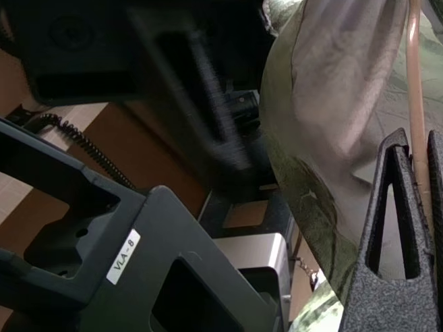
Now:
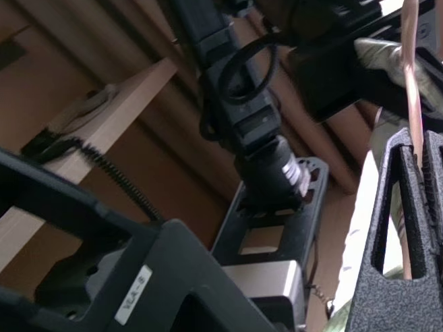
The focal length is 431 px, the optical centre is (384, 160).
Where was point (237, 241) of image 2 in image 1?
[222, 215]
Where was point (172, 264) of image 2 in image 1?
[159, 230]
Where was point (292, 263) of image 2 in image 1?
[277, 236]
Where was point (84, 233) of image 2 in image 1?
[71, 198]
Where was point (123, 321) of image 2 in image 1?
[114, 281]
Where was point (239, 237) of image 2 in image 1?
[223, 211]
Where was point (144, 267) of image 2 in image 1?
[133, 231]
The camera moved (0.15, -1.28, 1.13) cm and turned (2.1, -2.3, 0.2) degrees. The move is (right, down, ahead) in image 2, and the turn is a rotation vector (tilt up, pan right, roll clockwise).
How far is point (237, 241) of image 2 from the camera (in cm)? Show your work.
In image 1: (222, 215)
Lens distortion: small
Without the rotation = (222, 215) rotated by (-2.1, 2.3, -0.2) degrees = (241, 231)
Disparity in y = 231 − 241 = -10 px
Pixels from centre = 231 − 160 = 71 px
Depth = (focal length × move down − pixels from centre × move ahead) / disparity = (431 × (-1.28) − 71 × 1.13) / (-10) = (-551.68 − 80.23) / (-10) = -631.91 / (-10) = 63.2 cm
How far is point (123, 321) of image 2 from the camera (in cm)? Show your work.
In image 1: (114, 281)
Lens distortion: small
Without the rotation = (114, 281) rotated by (-2.1, 2.3, -0.2) degrees = (135, 296)
Disparity in y = 296 − 321 = -25 px
Pixels from centre = 296 − 160 = 136 px
Depth = (focal length × move down − pixels from centre × move ahead) / disparity = (431 × (-1.28) − 136 × 1.13) / (-25) = (-551.68 − 153.68) / (-25) = -705.36 / (-25) = 28.2 cm
